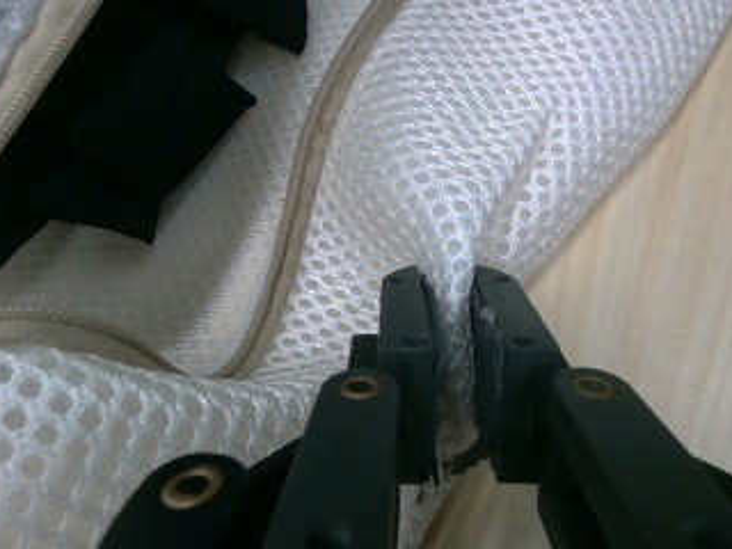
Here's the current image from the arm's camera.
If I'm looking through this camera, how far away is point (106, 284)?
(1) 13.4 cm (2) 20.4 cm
(1) 13.4 cm
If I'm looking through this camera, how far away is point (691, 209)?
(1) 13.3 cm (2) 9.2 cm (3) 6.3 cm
(1) 13.3 cm
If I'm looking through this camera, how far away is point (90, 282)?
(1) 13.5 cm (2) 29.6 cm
(1) 13.5 cm
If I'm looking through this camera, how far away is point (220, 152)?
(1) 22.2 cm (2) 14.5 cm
(2) 14.5 cm
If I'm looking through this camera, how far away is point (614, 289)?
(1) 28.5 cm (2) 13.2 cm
(2) 13.2 cm
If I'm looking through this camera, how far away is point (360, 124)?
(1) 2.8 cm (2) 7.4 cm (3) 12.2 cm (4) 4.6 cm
(3) 12.2 cm
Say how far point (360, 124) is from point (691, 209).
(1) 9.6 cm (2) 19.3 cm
(1) 9.6 cm
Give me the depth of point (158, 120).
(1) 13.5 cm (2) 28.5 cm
(1) 13.5 cm
